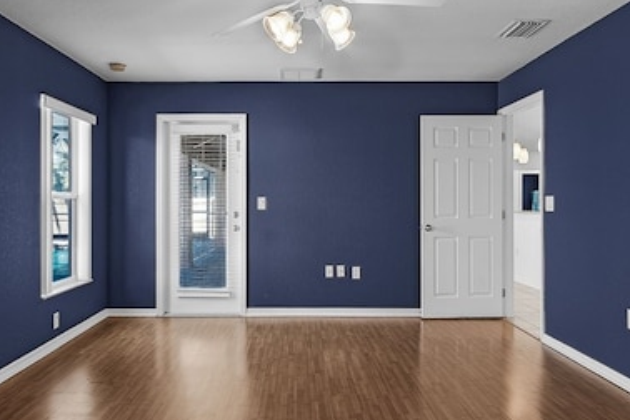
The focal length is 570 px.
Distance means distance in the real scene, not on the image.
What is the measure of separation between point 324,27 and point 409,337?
3176 mm

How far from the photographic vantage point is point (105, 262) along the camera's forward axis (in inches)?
243

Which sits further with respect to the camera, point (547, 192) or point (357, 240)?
point (357, 240)

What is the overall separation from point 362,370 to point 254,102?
10.5 ft

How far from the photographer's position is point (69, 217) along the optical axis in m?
5.66

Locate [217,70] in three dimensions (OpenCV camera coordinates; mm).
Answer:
(-958, -1382, 5644)

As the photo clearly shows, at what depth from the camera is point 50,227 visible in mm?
4735

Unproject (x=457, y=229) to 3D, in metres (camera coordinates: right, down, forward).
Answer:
(1.51, 0.20, 5.98)

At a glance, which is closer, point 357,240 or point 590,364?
point 590,364

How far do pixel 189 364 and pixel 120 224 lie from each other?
7.78ft

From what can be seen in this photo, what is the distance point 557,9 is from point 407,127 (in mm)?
2496

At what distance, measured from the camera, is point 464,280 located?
5.99 m

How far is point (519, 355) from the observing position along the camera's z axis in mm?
4558

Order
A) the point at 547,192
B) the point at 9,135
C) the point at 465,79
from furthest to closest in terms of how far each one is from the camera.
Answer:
the point at 465,79, the point at 547,192, the point at 9,135

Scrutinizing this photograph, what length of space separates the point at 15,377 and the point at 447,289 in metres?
3.96

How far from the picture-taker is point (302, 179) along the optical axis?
6144 millimetres

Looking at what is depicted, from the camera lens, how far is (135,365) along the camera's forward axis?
14.3 ft

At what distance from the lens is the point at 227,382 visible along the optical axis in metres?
3.93

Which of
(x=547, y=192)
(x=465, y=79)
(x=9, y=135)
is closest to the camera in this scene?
(x=9, y=135)

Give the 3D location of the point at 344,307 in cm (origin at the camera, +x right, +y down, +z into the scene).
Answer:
(32, 104, 614)

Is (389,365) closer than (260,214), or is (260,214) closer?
(389,365)

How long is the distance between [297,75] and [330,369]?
9.80 feet

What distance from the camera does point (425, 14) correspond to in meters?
3.84
